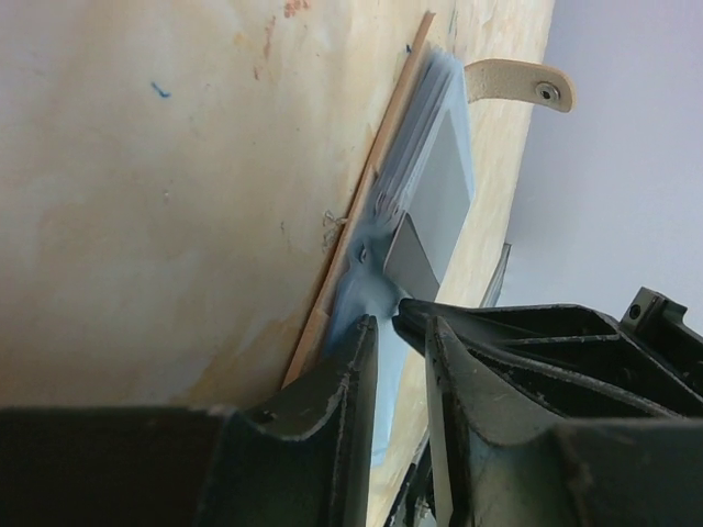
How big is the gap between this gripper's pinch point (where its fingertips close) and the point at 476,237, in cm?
23.5

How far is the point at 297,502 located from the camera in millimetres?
61

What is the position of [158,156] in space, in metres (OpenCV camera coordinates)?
(-0.027, -0.015, 0.069)

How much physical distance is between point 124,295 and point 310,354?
62mm

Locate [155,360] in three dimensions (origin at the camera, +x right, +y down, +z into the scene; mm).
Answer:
(-31, 16, 80)

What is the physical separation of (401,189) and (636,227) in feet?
1.83

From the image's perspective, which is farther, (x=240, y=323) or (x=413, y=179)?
(x=413, y=179)

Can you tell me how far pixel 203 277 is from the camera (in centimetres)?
8.5

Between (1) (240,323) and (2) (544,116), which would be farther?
(2) (544,116)

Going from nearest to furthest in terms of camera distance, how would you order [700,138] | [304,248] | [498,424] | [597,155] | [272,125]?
[498,424] < [272,125] < [304,248] < [700,138] < [597,155]

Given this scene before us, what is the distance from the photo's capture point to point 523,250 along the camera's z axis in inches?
26.48

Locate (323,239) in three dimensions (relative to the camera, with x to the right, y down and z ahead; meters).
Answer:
(-0.007, -0.006, 0.124)

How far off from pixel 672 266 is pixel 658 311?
512 millimetres

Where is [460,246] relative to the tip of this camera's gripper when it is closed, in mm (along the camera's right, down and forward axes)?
(58, -31, 165)

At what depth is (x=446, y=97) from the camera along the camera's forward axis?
0.15m

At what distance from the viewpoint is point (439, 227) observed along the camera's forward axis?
19.1 centimetres

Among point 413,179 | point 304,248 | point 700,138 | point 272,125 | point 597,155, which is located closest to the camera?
point 272,125

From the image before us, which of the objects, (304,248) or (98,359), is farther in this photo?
(304,248)

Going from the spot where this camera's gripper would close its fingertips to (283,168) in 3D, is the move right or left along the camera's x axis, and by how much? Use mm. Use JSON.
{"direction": "left", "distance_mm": 29}

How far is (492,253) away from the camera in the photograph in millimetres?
508

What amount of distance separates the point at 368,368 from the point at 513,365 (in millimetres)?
46

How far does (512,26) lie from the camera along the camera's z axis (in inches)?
11.05

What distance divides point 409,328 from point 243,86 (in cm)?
10.7

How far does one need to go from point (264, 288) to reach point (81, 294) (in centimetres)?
4.2

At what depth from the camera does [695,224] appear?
54.1cm

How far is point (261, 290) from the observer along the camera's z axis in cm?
10.3

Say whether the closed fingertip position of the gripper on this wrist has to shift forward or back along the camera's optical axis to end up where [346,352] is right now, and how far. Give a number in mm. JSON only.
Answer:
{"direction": "back", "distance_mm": 36}
